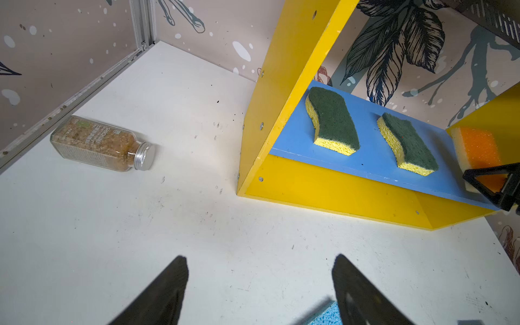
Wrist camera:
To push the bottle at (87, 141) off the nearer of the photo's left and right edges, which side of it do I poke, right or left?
right
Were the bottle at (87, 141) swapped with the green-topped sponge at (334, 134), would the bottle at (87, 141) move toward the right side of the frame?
yes
